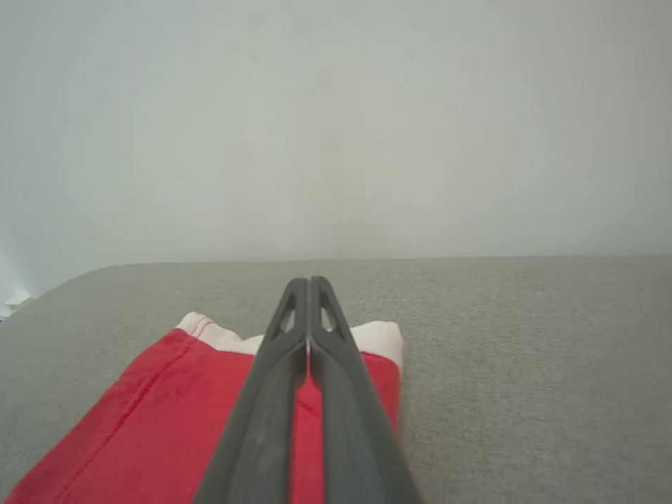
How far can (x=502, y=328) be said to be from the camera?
254mm

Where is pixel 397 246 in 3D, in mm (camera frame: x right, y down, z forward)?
(94, -9, 533)

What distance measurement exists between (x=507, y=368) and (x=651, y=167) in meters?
0.35

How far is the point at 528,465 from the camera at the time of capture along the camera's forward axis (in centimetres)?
16.9

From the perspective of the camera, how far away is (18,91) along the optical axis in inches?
23.62

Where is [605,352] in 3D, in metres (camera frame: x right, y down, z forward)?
(0.169, 0.063, 0.221)

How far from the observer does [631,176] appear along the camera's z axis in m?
0.41

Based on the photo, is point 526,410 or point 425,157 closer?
point 526,410

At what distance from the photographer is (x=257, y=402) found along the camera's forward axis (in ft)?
0.20

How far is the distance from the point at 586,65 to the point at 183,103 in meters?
0.53

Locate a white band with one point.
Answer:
(224, 338)

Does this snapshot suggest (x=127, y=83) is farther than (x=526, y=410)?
Yes

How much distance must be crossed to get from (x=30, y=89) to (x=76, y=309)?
47.9 centimetres

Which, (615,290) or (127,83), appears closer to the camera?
(615,290)

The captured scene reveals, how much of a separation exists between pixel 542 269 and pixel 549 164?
17.7 centimetres

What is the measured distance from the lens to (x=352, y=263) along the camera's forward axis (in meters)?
0.40

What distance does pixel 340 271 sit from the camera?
1.262 ft

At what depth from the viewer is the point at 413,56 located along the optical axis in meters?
0.41
